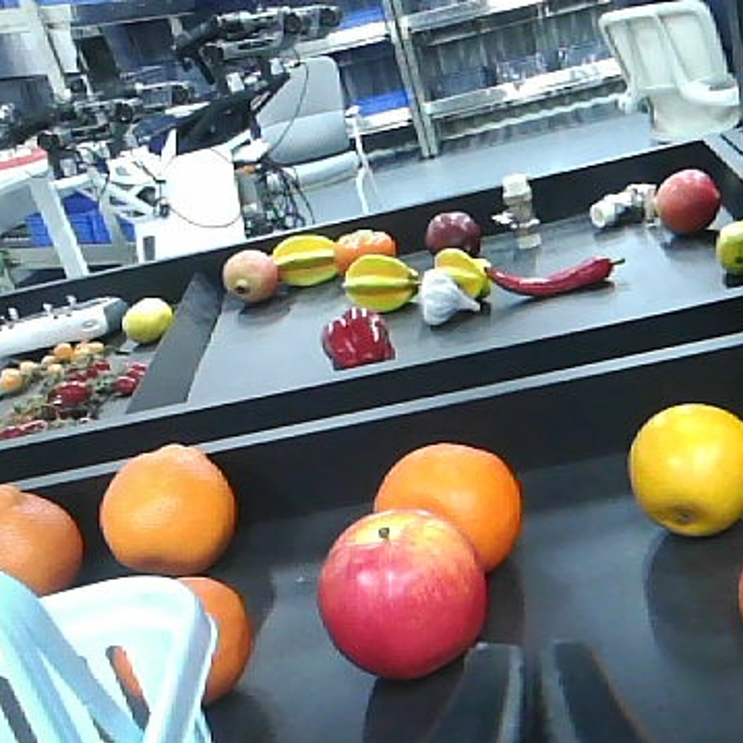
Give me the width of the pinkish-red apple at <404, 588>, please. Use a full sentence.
The real width of the pinkish-red apple at <404, 588> is roughly 91 millimetres.

